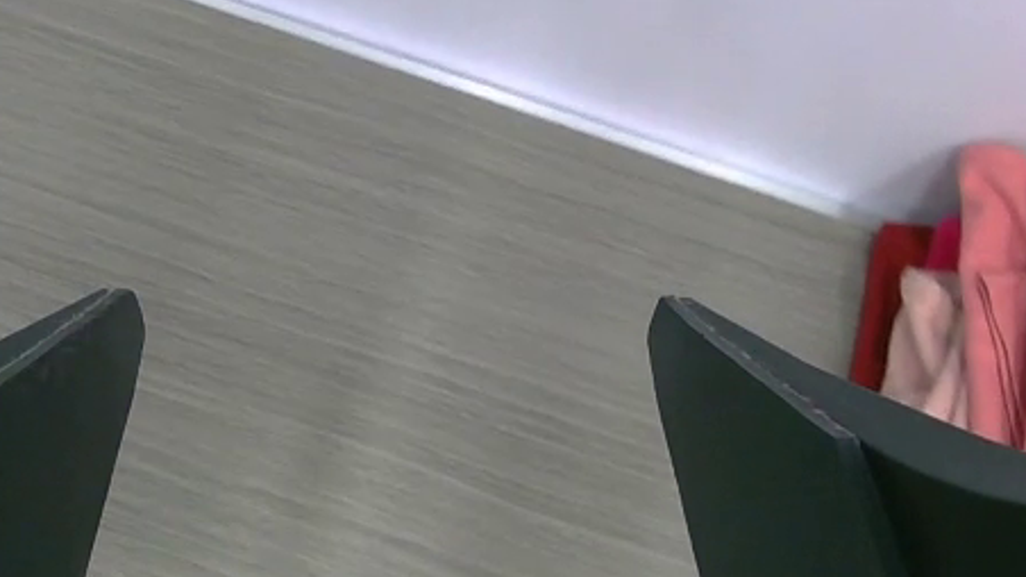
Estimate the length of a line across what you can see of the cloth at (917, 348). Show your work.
Actual size ≈ 3.4 cm
Endpoints: (888, 348), (963, 348)
Size in pixels = 963 - 888 = 75 px
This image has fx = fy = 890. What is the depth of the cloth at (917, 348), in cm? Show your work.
Distance = focal length × actual size / size in pixels = 890 × 3.4 / 75 = 40.3 cm
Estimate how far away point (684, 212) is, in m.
0.47
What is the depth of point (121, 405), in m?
0.14
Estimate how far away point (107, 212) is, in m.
0.46
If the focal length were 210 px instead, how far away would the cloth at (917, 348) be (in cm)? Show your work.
Distance = focal length × actual size / size in pixels = 210 × 3.4 / 75 = 9.5 cm
